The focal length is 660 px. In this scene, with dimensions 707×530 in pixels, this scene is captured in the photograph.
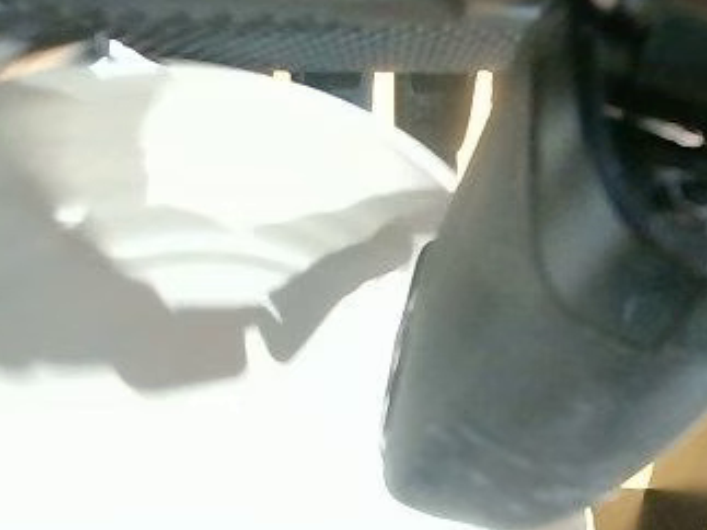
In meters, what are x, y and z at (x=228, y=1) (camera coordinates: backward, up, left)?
(-0.067, 0.026, 0.012)

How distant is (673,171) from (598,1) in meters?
0.016

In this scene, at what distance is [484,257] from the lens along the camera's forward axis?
0.065 meters

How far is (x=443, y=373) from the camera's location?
0.081 metres

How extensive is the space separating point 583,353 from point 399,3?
1.46 inches

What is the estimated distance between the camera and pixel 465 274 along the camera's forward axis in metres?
0.069

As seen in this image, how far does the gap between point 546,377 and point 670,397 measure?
0.012 metres

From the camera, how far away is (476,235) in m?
0.065

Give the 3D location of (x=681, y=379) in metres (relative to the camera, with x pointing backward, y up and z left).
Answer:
(-0.062, -0.011, -0.032)

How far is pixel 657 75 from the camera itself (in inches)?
2.05

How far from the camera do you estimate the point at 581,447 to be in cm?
7.5

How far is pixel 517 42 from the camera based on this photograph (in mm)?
65

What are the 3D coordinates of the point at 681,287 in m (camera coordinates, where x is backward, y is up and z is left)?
(-0.053, -0.002, -0.027)

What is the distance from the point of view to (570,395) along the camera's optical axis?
0.224ft

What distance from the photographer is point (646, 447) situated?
7.2 cm
